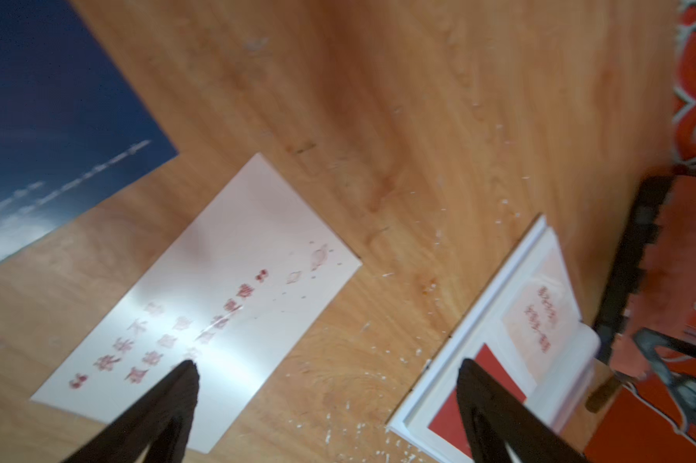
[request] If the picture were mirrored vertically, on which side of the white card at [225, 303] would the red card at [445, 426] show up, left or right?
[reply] right
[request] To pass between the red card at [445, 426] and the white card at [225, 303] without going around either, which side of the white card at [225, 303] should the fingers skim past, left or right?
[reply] right
